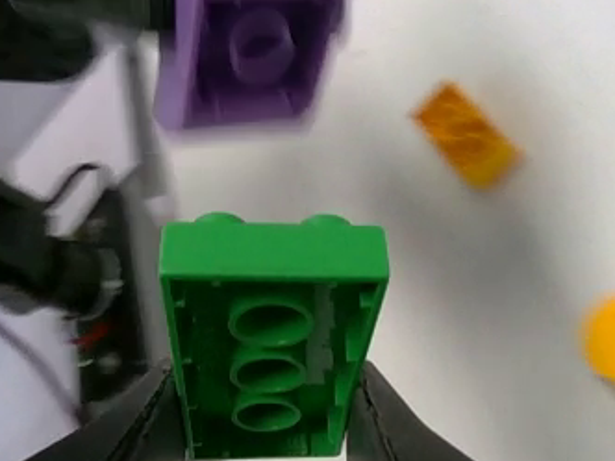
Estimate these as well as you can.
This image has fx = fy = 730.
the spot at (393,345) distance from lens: 425 millimeters.
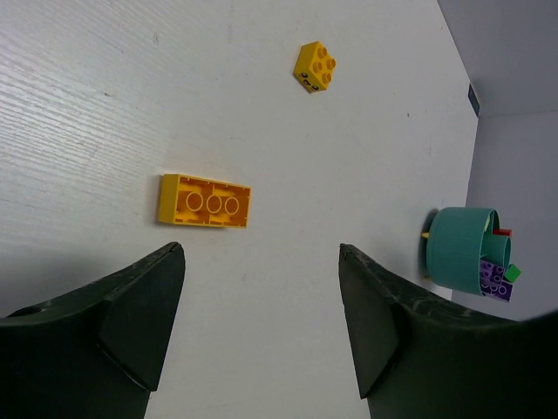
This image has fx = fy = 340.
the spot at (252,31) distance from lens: 278 millimeters.
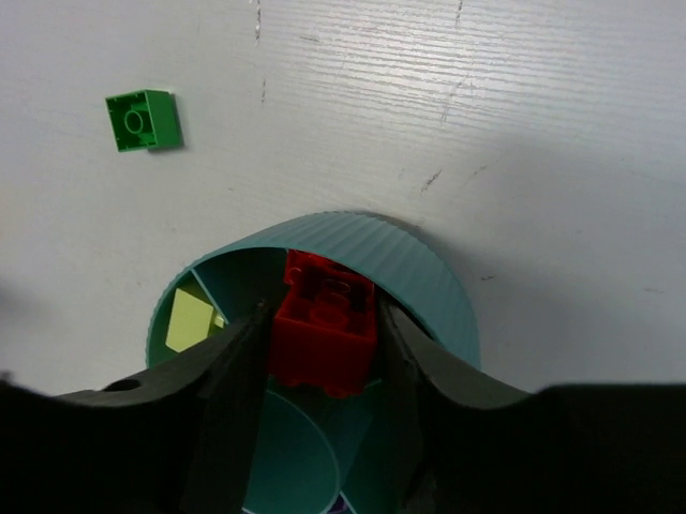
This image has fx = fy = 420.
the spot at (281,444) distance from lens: 177 millimeters.
